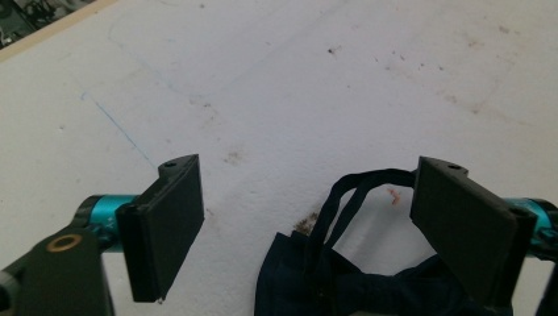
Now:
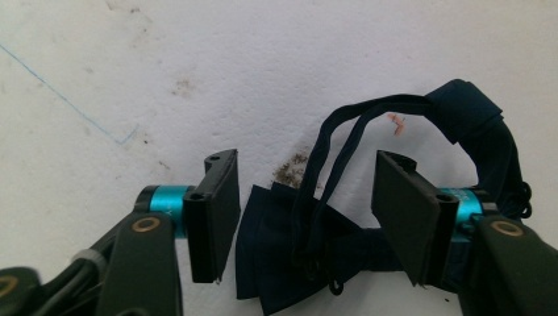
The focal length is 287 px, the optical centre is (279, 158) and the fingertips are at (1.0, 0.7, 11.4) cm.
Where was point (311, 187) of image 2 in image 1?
[321, 231]
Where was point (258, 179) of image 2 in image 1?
[281, 229]
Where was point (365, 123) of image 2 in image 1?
[367, 189]
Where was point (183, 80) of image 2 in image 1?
[233, 153]
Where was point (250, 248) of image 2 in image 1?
[270, 282]
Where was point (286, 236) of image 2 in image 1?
[299, 271]
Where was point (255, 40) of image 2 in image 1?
[289, 129]
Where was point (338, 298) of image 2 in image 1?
out of view
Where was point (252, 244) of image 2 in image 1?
[271, 279]
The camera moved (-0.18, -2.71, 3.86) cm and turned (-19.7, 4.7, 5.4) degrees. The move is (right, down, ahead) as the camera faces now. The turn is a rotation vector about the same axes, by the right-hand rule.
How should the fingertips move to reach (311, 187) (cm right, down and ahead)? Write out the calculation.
Match in image 1: (321, 231)
Lens distortion: small
Without the rotation = (321, 231) rotated by (19.7, -4.7, -5.4) degrees = (298, 128)
Disparity in y = 128 - 187 = -59 px
Pixels from centre = 128 - 158 = -30 px
Depth = (focal length · move down - pixels from centre · move ahead) / disparity = (287 · (-2.71) - (-30) · 3.86) / (-59) = (-777.77 - (-115.8)) / (-59) = -661.97 / (-59) = 11.2 cm
Right of the camera = (x - centre x) · depth / focal length = (311 - 279) · 11.2 / 287 = 1.2 cm
Down from the camera = (y - centre y) · depth / focal length = (187 - 158) · 11.2 / 287 = 1.1 cm
Offset = (right, down, depth) - fingertips = (1.2, 1.1, 11.2) - (1.0, 0.7, 11.4) = (0.2, 0.4, -0.2) cm
Between the fingers? yes
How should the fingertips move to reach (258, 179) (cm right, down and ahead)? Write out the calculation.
Match in image 1: (281, 229)
Lens distortion: small
Without the rotation = (281, 229) rotated by (19.7, -4.7, -5.4) degrees = (259, 130)
Disparity in y = 130 - 179 = -49 px
Pixels from centre = 130 - 158 = -28 px
Depth = (focal length · move down - pixels from centre · move ahead) / disparity = (287 · (-2.71) - (-28) · 3.86) / (-49) = (-777.77 - (-108.08)) / (-49) = -669.69 / (-49) = 13.7 cm
Right of the camera = (x - centre x) · depth / focal length = (258 - 279) · 13.7 / 287 = -1.0 cm
Down from the camera = (y - centre y) · depth / focal length = (179 - 158) · 13.7 / 287 = 1.0 cm
Offset = (right, down, depth) - fingertips = (-1.0, 1.0, 13.7) - (1.0, 0.7, 11.4) = (-2.0, 0.3, 2.3) cm
Between the fingers? no
